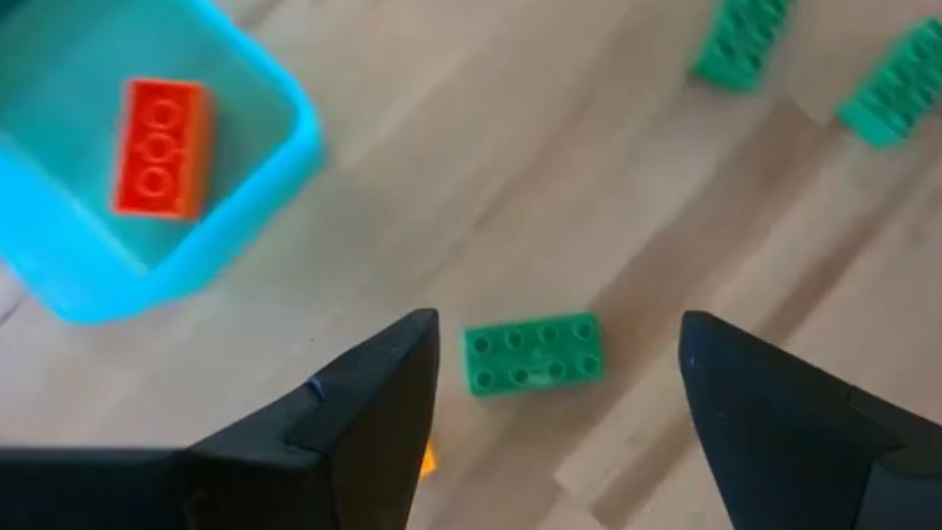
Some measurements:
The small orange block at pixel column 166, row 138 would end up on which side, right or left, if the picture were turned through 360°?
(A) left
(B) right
A

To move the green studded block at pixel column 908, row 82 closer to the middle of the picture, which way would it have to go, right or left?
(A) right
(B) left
B

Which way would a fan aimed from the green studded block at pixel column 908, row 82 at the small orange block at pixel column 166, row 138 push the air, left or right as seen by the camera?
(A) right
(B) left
B

